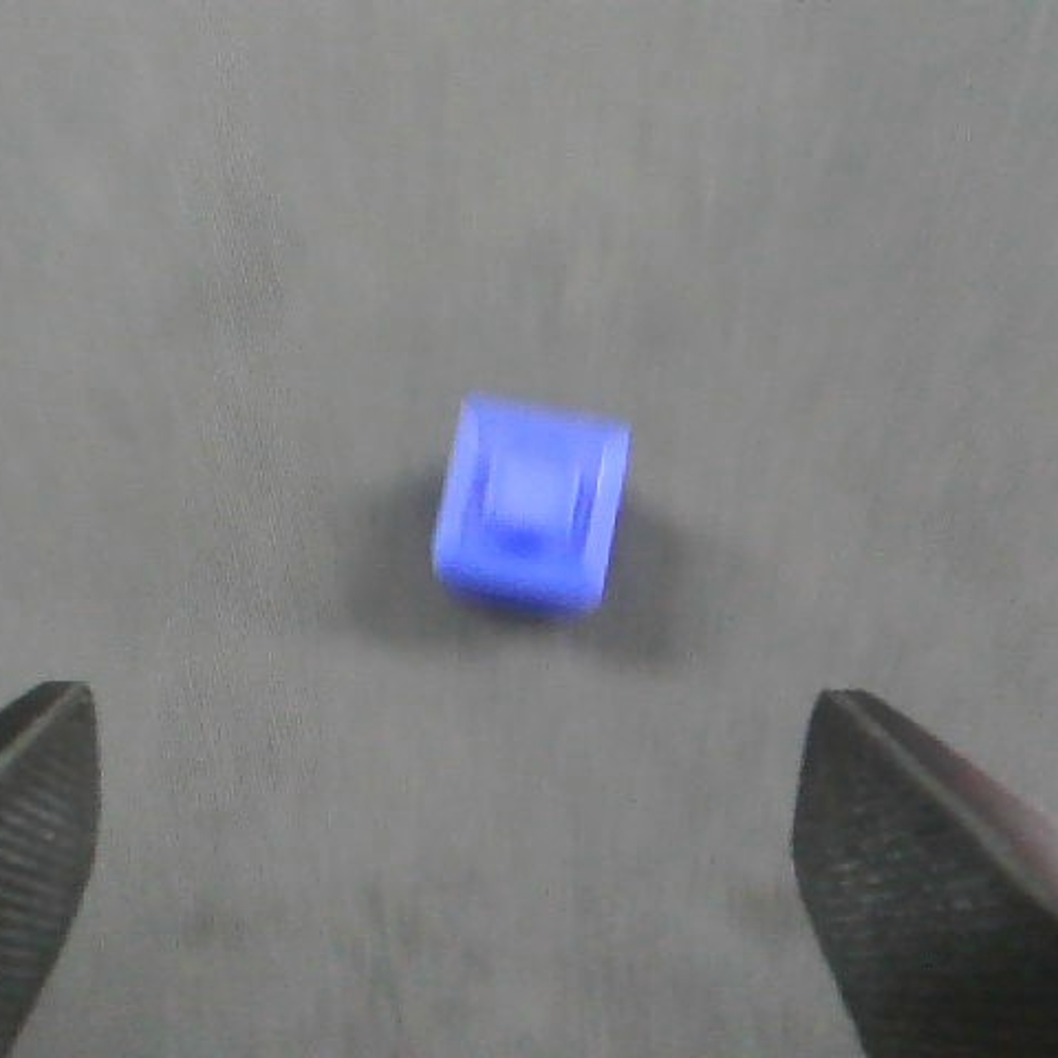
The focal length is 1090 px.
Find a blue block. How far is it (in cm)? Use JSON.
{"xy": [532, 501], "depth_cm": 27.5}
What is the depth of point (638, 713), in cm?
34.7
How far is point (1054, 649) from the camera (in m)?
0.34
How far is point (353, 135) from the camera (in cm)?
39.4
